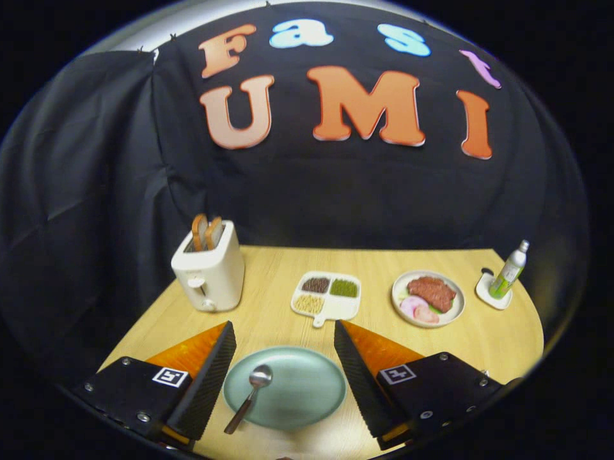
How much is the distance from the spot at x=435, y=279 to the spot at x=348, y=217 in centimetres? No need to be exact. Answer in JSON. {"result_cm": 39}
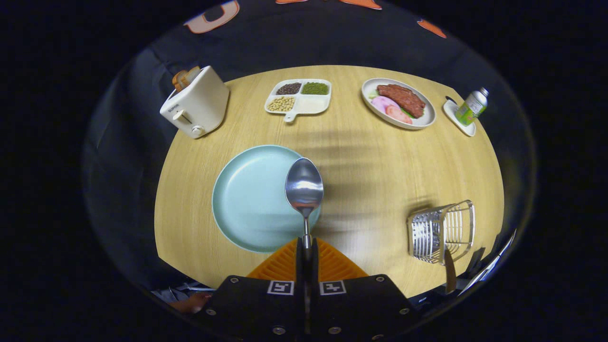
How much is the distance from the plate at x=247, y=199 to the spoon at x=304, y=188 in centimetres? No need to be exact. Answer in JSON. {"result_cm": 17}
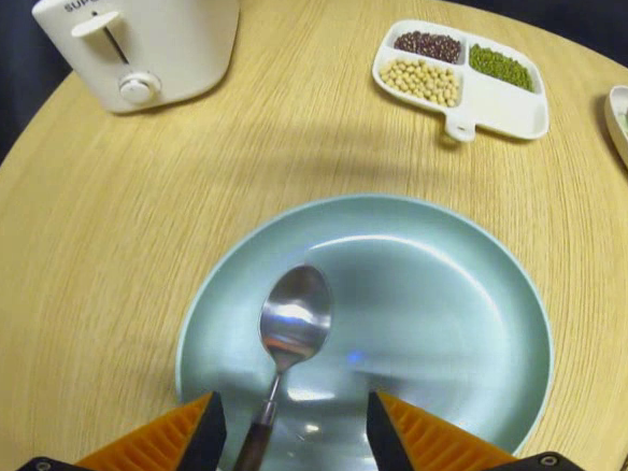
How much is the distance from the spoon at x=284, y=358 to the spot at x=331, y=91 in centimetres? No need to be exact. Answer in JSON. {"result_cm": 25}
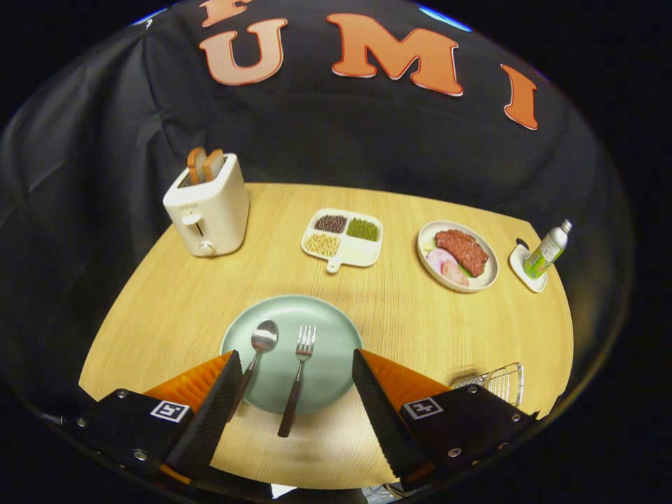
How much is the distance from the pale green plate at x=326, y=329 to the spot at x=349, y=214 in centimetres? No need to be exact. Answer in JSON. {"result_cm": 33}
